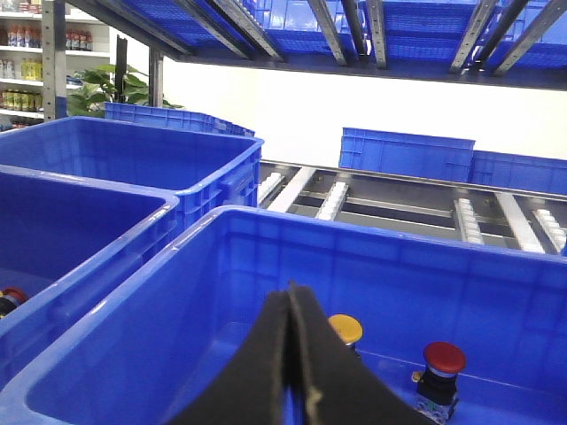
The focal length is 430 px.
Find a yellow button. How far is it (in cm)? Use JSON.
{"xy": [345, 325], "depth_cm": 43.5}
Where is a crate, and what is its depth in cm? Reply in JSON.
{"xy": [418, 155], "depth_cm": 125.4}
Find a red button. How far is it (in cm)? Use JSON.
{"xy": [446, 358], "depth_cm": 40.4}
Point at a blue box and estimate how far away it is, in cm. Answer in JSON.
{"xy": [128, 365], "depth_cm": 34.1}
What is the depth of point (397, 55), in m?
1.69
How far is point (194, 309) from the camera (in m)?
0.45
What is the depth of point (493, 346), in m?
0.46
